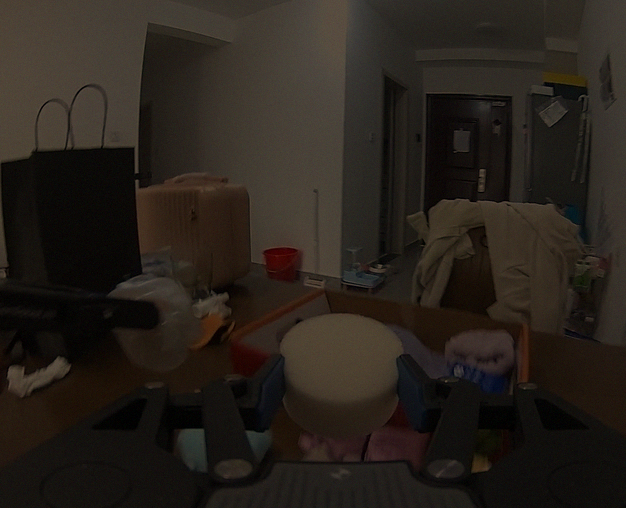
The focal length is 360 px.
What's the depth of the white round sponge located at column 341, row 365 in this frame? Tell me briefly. Maybe 13 cm.
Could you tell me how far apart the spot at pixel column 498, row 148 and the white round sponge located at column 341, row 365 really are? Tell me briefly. ~475 cm
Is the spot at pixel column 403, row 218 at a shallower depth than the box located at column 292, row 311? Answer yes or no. No
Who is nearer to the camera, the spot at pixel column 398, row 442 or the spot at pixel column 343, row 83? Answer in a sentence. It's the spot at pixel column 398, row 442.
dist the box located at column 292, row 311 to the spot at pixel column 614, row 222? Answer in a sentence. I get 186 cm.
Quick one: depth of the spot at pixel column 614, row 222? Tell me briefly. Roughly 140 cm from the viewpoint.
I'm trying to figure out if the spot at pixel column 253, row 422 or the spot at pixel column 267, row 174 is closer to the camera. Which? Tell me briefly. Closer: the spot at pixel column 253, row 422
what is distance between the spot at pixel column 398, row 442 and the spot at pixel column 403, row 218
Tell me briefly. Straight line: 416 cm.
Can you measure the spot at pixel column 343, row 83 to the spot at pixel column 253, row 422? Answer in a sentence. My estimate is 302 cm.
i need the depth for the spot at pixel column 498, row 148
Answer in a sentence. I'd say 403 cm.
